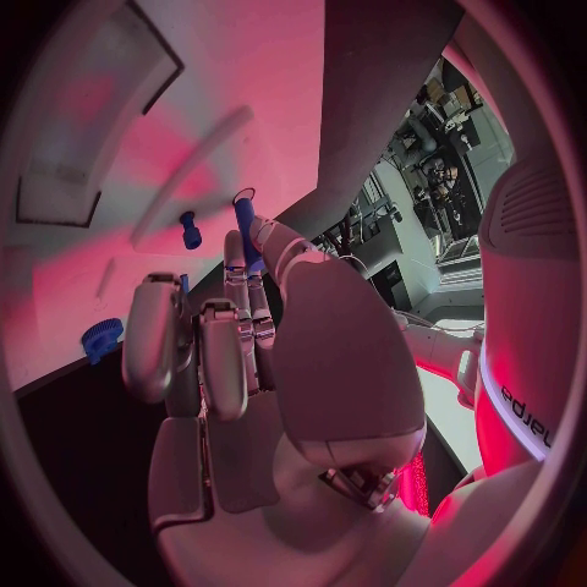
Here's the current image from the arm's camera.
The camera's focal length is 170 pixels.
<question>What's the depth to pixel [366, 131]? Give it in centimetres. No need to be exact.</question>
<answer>15 cm from the camera.</answer>
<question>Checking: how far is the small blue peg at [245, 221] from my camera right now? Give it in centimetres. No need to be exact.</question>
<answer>Close to 13 cm.</answer>
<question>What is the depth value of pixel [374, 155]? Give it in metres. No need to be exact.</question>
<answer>Looks like 0.22 m.</answer>
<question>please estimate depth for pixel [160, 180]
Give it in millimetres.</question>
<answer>Somewhere near 67 mm.</answer>
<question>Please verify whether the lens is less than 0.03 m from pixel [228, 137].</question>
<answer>No</answer>
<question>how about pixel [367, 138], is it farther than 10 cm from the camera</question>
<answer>Yes</answer>
